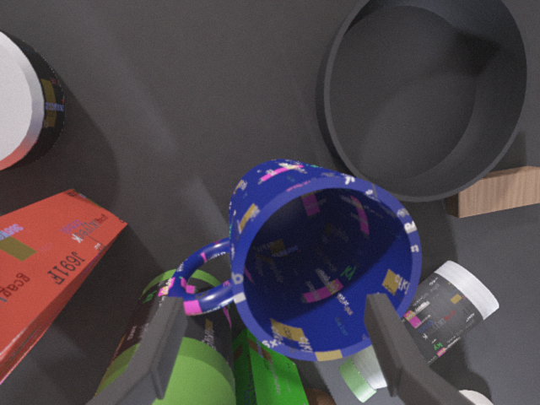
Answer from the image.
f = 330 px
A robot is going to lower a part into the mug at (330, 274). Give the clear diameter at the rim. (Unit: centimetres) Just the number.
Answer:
7.6
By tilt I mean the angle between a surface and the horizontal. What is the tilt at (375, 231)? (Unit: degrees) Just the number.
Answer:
89
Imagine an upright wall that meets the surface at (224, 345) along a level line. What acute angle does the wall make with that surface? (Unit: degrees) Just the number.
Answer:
0
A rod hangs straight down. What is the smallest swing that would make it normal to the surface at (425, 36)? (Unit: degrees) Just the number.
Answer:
0
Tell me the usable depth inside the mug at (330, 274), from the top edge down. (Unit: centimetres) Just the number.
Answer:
11.1
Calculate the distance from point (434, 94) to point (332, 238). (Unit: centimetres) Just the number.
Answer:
13.3
